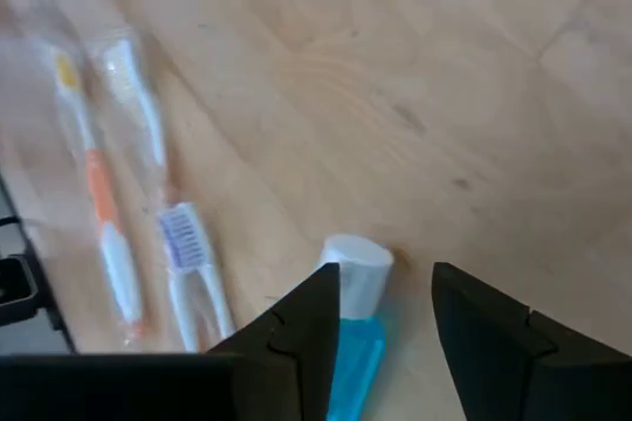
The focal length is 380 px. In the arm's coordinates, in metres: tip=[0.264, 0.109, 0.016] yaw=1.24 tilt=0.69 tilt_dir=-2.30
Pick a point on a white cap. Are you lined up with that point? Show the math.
White cap: at (364, 259)
Spot straight below the gripper: (413, 264)
Offset right in the image ≈ -0.009 m
Offset up in the image ≈ 0.003 m
Image right, in the arm's axes = (cos(yaw), sin(yaw)) = (cos(1.24), sin(1.24)) = (0.325, 0.946)
Image up, in the arm's axes = (-sin(yaw), cos(yaw)) = (-0.946, 0.325)
Move = offset right * image right + offset up * image up = -0.009 * (0.325, 0.946) + 0.003 * (-0.946, 0.325) = (-0.006, -0.008) m
Target = tip + move = (0.264, 0.109) + (-0.006, -0.008) = (0.258, 0.101) m
Length of the move = sqrt((-0.006)^2 + (-0.008)^2) = 0.010 m
Lined up (within 0.02 m)? 0.010 < 0.02, so yes
